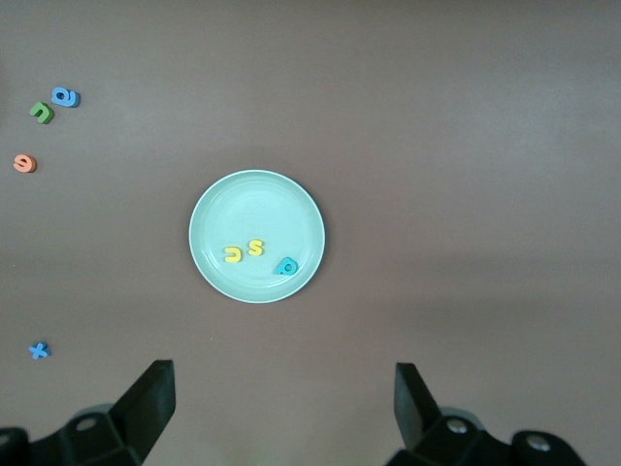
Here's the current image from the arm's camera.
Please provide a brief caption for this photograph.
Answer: Colourful letters on and around a plate
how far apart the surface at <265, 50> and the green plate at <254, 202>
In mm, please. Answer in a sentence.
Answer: I get 216 mm.
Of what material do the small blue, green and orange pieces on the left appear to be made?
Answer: They appear to be made of plastic or foam.
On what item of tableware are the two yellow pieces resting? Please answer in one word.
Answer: Plate
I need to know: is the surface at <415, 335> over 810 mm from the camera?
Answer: nope
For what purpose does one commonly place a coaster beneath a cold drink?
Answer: To protect the table surface
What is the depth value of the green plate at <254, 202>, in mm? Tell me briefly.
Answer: Approximately 561 mm.
